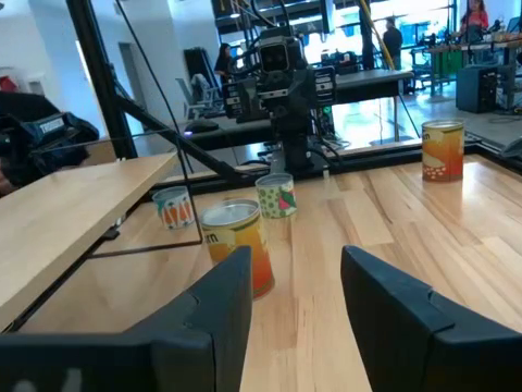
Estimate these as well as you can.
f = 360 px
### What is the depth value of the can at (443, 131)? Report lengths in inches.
23.2 inches

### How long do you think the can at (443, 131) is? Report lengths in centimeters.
10.4 centimeters

